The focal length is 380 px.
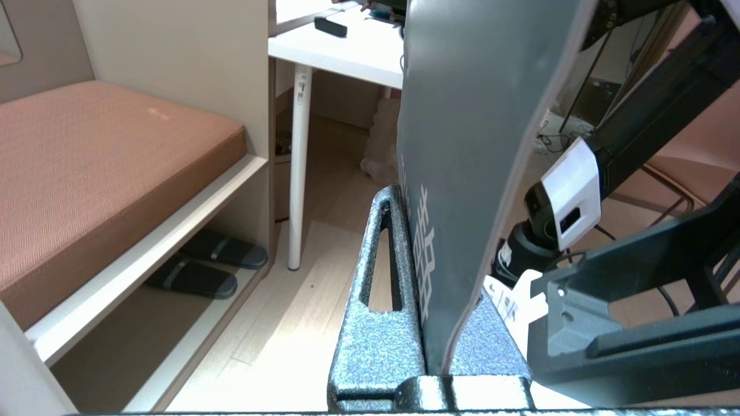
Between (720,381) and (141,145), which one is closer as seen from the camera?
(720,381)

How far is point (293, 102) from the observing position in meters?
0.97

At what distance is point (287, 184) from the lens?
130.0cm

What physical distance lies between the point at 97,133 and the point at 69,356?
1.627ft

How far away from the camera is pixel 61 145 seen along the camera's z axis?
704mm

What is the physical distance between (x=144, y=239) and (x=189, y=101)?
0.41 metres

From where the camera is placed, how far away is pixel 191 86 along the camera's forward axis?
0.90 metres

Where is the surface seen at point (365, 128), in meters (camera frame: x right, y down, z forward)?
(-0.022, -0.470, 2.094)

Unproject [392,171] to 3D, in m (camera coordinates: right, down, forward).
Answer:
(0.104, -0.187, 1.683)

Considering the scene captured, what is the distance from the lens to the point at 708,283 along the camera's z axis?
22.2cm

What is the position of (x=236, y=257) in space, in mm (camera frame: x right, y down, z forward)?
(-387, 131, 1097)

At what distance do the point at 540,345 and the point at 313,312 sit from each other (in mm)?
947

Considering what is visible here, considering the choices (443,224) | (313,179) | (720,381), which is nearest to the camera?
(443,224)

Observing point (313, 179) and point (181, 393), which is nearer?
point (181, 393)

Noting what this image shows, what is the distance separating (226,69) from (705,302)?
896 mm

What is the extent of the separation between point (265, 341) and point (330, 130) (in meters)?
1.27

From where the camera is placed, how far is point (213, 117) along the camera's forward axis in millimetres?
901

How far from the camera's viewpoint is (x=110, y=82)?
3.130 feet

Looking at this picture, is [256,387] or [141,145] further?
[256,387]

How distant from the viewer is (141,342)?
88.6 centimetres

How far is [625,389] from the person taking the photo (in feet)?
0.64

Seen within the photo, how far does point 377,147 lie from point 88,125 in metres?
1.08

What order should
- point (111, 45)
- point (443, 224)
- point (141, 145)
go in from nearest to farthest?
1. point (443, 224)
2. point (141, 145)
3. point (111, 45)
